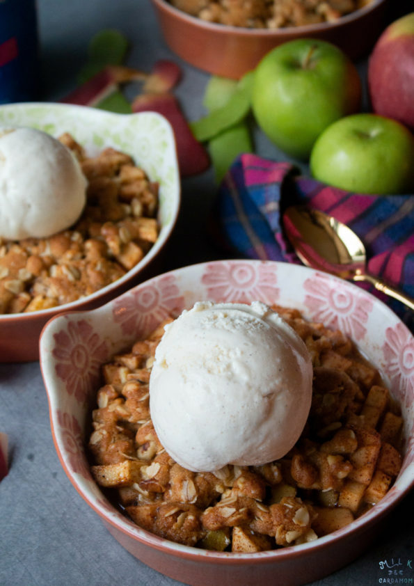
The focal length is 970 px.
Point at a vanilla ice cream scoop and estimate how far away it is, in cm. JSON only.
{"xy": [229, 386], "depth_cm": 34.4}
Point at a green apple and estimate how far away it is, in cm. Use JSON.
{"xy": [303, 92], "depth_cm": 52.5}
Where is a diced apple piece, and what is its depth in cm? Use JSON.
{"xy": [117, 473], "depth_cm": 36.7}
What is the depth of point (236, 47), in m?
0.600
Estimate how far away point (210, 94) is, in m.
0.626
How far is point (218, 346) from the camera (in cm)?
35.2
